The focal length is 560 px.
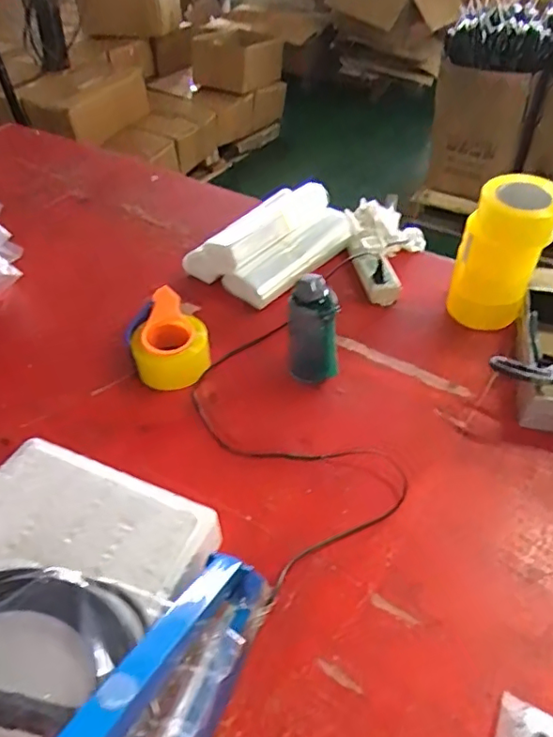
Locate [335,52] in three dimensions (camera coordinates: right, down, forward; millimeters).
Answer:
(247, -1319, 2356)

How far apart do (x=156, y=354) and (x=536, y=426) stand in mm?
545

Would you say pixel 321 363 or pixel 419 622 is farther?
pixel 321 363

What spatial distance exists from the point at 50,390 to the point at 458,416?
60.9cm

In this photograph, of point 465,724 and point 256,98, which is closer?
point 465,724

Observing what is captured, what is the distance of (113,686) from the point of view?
0.392m

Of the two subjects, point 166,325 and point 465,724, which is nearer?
point 465,724

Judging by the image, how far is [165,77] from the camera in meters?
2.208

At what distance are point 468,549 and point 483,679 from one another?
0.462 feet

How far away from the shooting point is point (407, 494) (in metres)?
0.702

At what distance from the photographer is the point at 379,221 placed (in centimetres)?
104.5

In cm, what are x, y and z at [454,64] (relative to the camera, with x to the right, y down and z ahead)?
(56.2, -95.8, 177.8)

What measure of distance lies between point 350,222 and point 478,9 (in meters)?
1.134

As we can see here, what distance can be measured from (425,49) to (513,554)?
2.545m

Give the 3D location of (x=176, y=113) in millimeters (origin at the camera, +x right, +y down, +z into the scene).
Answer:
(-407, -1044, 2306)

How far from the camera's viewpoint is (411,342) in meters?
0.932

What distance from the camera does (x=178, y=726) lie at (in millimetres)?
477

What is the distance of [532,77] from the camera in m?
1.694

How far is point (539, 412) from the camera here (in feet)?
2.454

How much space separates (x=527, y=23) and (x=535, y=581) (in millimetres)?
1696

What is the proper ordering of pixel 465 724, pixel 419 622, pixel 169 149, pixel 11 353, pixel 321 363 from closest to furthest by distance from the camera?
pixel 465 724
pixel 419 622
pixel 321 363
pixel 11 353
pixel 169 149

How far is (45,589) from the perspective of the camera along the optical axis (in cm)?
53.5

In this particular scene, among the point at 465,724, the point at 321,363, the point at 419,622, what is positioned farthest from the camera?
the point at 321,363
